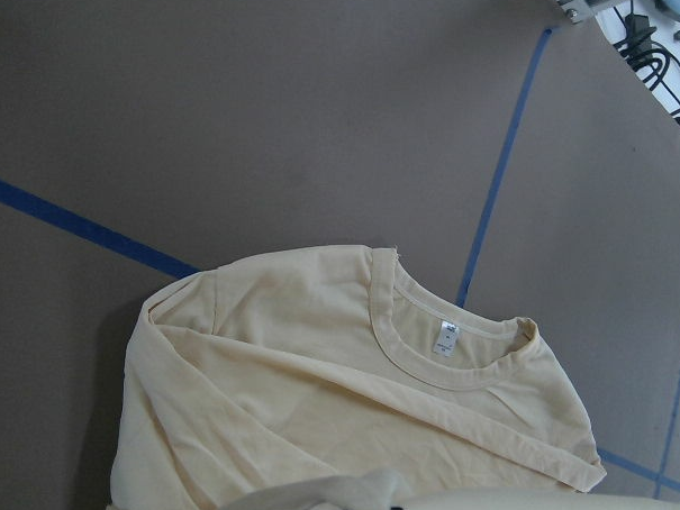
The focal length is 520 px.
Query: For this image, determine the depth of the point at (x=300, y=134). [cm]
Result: About 34.9 centimeters from the camera.
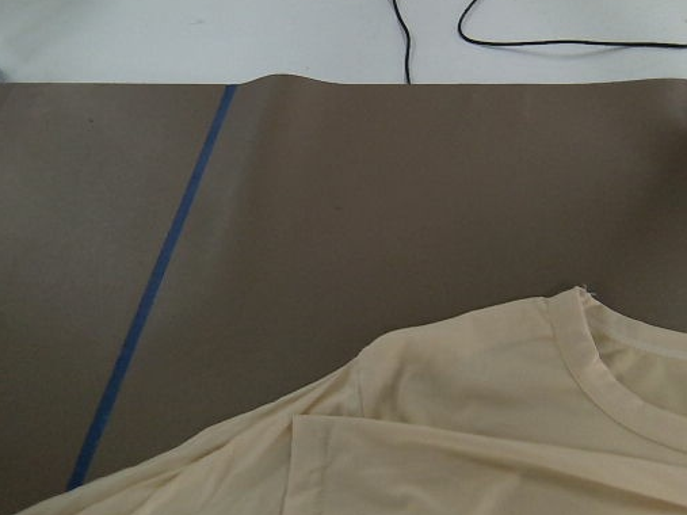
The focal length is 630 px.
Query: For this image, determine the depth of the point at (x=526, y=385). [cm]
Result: About 35.0 centimeters from the camera.
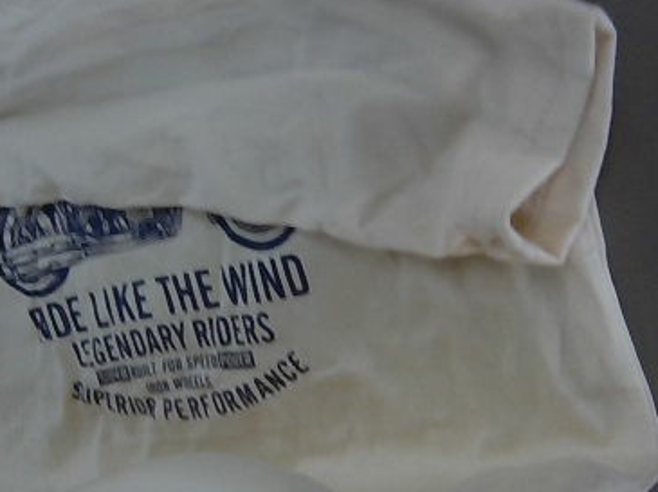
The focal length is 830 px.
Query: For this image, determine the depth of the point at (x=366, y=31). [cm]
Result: About 28.2 centimeters from the camera.
